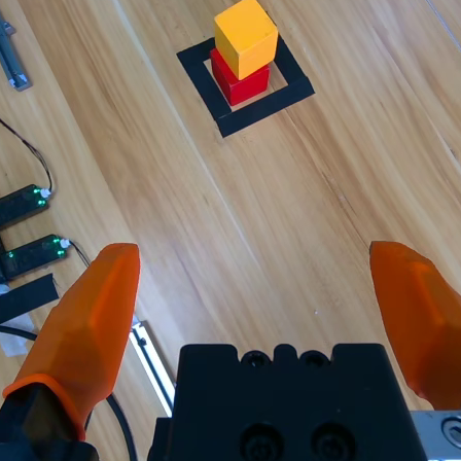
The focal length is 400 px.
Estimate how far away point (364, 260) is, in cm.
37.3
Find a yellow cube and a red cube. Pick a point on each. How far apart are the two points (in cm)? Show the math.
Yellow cube: pixel (245, 32), depth ~ 31.9 cm
Red cube: pixel (238, 91), depth ~ 37.3 cm
Gap in the image plane ~ 2.9 cm
Depth gap = 37.3 - 31.9 = 5.4 cm
Total distance = sqrt(gap in the image plane**2 + depth gap**2) = sqrt(2.9**2 + 5.4**2) = 6.1 cm
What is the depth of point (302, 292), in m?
0.37
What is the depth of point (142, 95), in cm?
39.7
